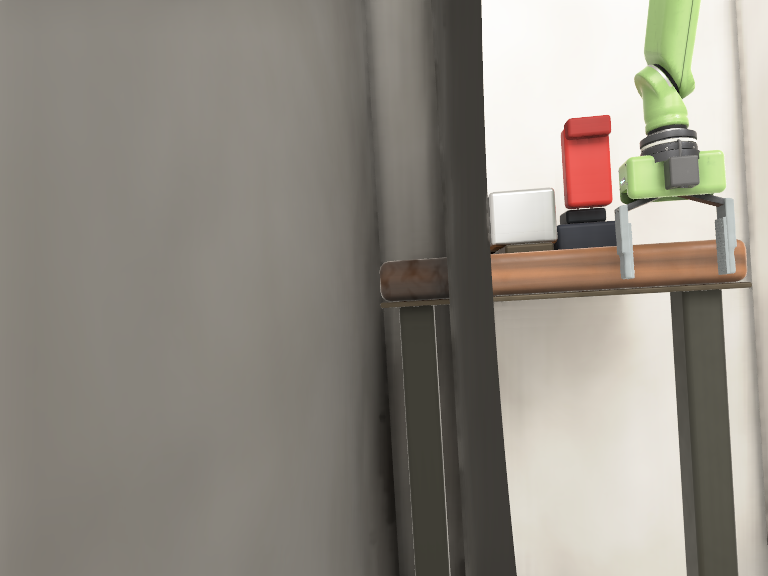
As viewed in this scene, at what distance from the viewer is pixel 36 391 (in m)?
0.194

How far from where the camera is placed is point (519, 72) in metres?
1.192

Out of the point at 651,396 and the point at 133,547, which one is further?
the point at 651,396

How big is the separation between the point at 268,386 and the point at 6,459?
26.2cm

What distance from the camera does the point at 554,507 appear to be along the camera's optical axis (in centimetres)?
119.3

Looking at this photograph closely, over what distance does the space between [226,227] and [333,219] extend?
37.1cm

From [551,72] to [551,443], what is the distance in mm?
869

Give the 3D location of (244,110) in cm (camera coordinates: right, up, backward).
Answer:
(-11.6, 14.7, -42.1)

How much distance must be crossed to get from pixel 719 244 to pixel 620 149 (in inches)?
24.01

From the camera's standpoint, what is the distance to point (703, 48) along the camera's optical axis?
1142 mm

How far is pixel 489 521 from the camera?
3.2 centimetres

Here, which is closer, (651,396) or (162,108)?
(162,108)

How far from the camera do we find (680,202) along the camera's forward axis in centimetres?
115.1

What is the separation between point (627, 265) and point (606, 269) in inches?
2.30

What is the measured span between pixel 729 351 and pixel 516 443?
1.704 feet

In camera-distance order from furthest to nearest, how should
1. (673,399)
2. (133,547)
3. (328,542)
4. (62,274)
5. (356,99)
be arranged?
(673,399), (356,99), (328,542), (133,547), (62,274)

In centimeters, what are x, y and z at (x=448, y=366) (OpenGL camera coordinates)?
(15.5, -18.9, -122.0)

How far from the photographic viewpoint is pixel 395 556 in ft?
3.892

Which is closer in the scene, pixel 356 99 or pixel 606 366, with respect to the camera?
pixel 356 99

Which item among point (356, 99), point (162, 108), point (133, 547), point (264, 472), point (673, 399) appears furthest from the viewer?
point (673, 399)

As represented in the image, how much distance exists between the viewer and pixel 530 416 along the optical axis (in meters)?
1.197

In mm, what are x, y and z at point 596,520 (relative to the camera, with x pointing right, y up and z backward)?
(495, -542, -1181)

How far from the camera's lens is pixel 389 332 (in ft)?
4.057
